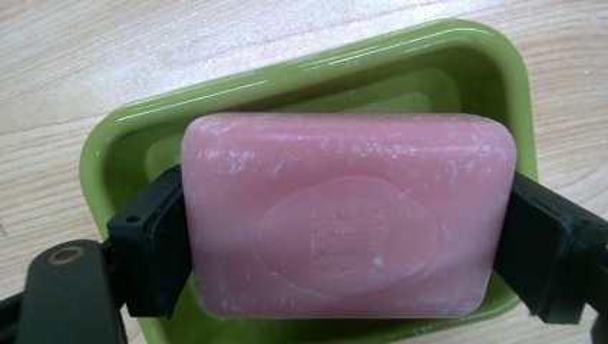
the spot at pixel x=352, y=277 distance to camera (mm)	70
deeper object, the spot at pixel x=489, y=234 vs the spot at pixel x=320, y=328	spot at pixel x=320, y=328
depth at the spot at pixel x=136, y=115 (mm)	87
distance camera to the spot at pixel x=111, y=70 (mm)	118
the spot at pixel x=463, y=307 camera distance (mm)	73
